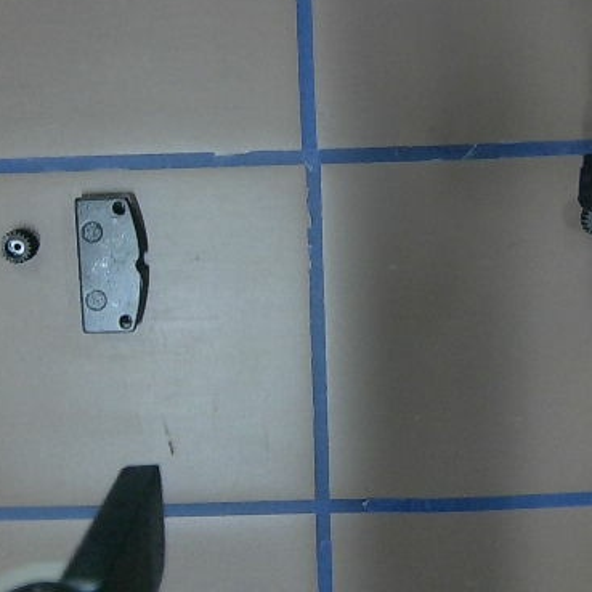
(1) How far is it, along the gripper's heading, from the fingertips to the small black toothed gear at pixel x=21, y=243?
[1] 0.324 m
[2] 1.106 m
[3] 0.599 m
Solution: 1
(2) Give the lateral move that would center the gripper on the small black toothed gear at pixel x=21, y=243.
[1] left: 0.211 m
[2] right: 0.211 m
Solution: 1
